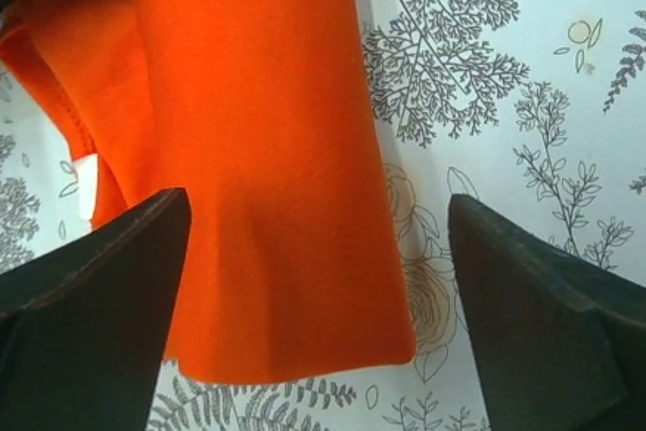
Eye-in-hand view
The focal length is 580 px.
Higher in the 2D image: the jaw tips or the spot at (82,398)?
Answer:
The jaw tips
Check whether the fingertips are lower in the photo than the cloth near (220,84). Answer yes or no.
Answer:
Yes
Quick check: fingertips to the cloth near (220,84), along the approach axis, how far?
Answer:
1.8 inches
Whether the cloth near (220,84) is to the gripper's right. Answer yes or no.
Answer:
No
